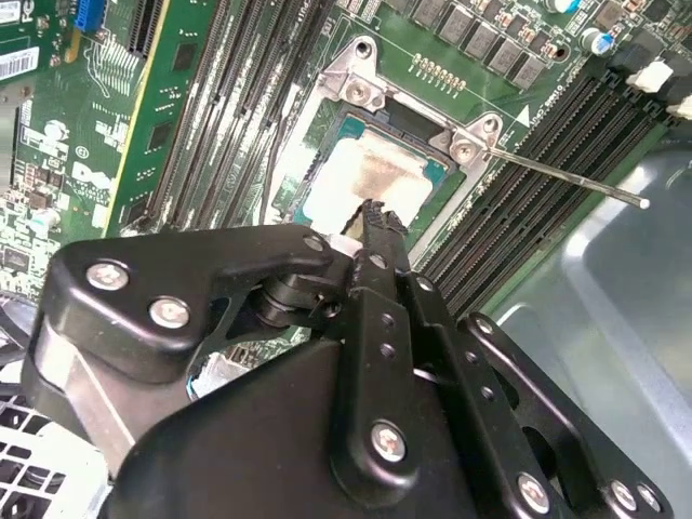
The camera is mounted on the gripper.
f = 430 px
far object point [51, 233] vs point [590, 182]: point [51, 233]
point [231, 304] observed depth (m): 0.10
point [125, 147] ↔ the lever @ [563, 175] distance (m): 0.13
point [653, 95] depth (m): 0.14
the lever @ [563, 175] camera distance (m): 0.12
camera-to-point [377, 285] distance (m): 0.11
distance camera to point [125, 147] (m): 0.14
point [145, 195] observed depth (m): 0.17
